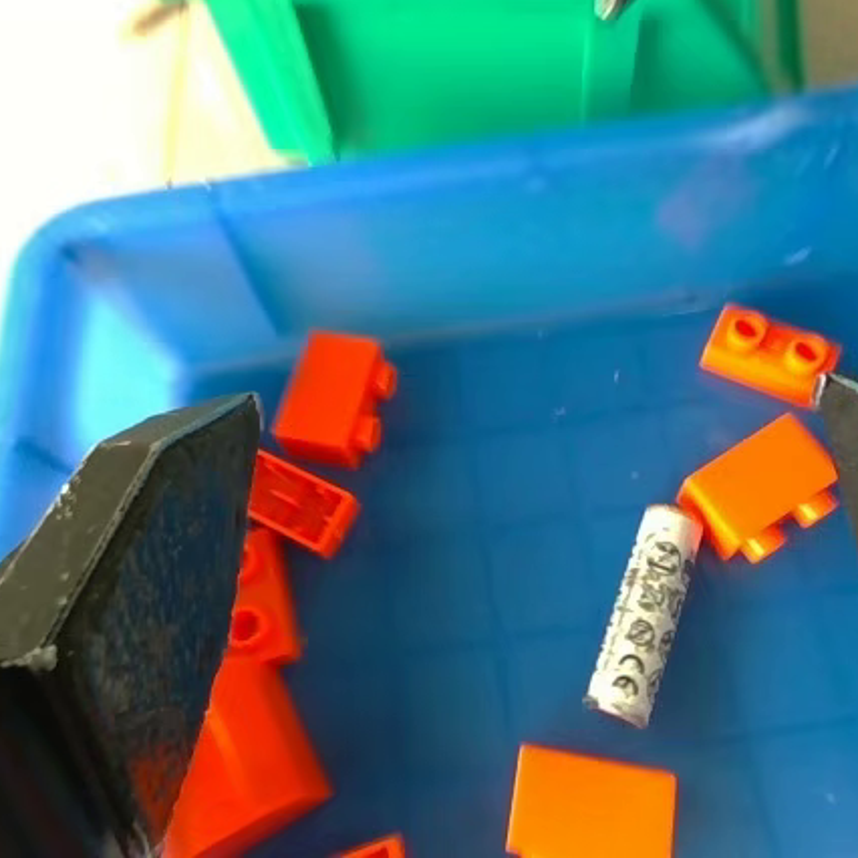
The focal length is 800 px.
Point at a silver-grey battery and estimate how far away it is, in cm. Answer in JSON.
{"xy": [637, 641], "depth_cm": 17.3}
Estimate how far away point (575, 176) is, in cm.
18.4
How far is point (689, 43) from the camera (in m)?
0.186
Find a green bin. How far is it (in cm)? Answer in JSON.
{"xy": [391, 21], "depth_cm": 19.5}
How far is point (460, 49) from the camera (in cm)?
19.8
